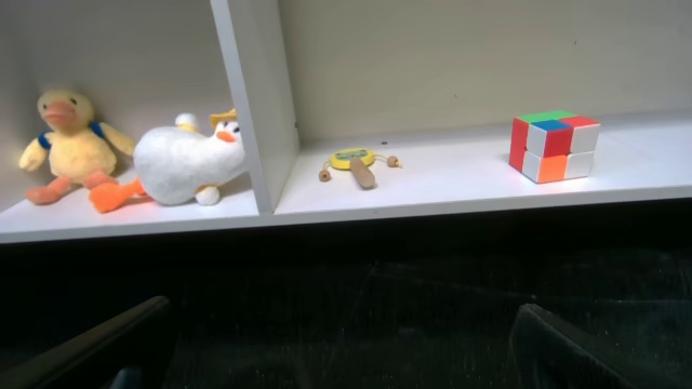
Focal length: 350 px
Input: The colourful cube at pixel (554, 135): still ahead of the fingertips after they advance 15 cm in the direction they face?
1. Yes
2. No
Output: 1
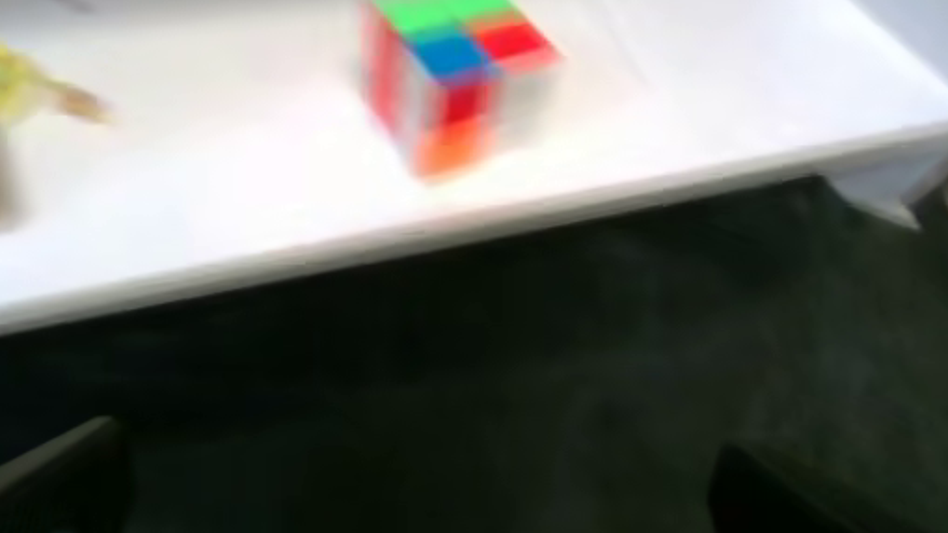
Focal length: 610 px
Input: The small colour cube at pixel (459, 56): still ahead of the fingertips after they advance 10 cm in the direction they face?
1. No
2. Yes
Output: 2
